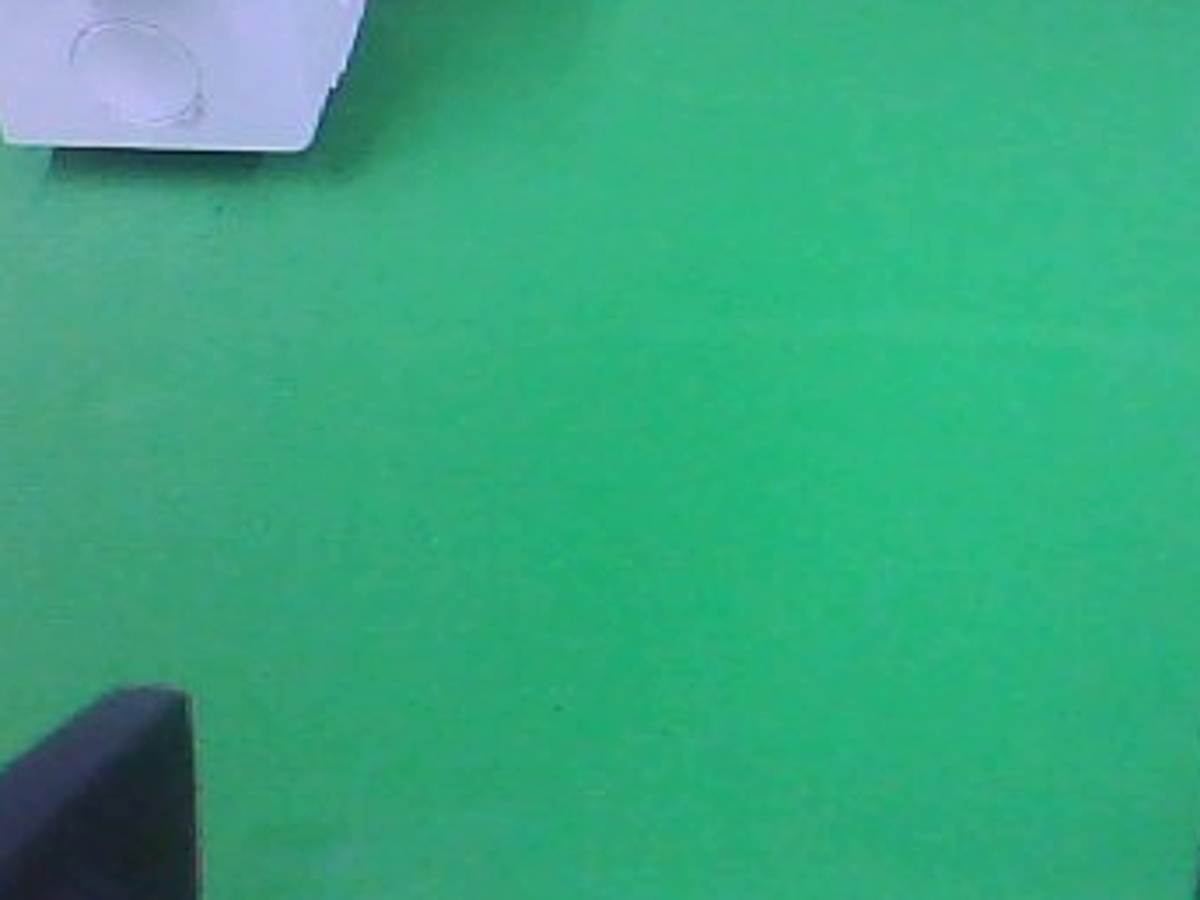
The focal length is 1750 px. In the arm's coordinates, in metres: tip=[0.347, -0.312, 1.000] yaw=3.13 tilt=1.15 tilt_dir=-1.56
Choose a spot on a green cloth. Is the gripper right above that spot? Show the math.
Green cloth: pixel (946, 274)
Spot straight below the gripper: below the picture
Offset right in the picture ~ 0.061 m
Offset up in the picture ~ 0.313 m
Picture right, in the arm's axes = (cos(yaw), sin(yaw)) = (cos(3.13), sin(3.13)) = (-1.000, 0.012)
Picture up, in the arm's axes = (-sin(yaw), cos(yaw)) = (-0.012, -1.000)
Move = offset right * picture right + offset up * picture up = 0.061 * (-1.000, 0.012) + 0.313 * (-0.012, -1.000) = (-0.065, -0.312) m
New position = tip + move = (0.347, -0.312) + (-0.065, -0.312) = (0.282, -0.624) m
Length of the move = sqrt((-0.065)**2 + (-0.312)**2) = 0.319 m
Lined up (within 0.02 m)? 0.319 >= 0.02, so no
